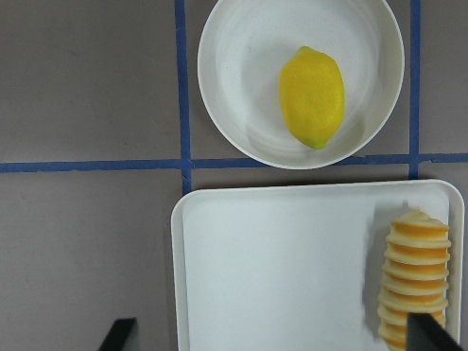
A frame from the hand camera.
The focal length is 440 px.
By how much, and which way, is the lemon at (311, 96) off to the side of the gripper? Give it in cm. Round it. Number only. Positive means right.
5
How far above or below the gripper's pointing line does the lemon at (311, 96) sit in the in-hand camera? Give it in cm. Round it. Number only. Count up as positive.
9
I need the approach-axis distance from the fingertips to the lemon at (311, 96). Give it in cm. Round it. Number only.
24
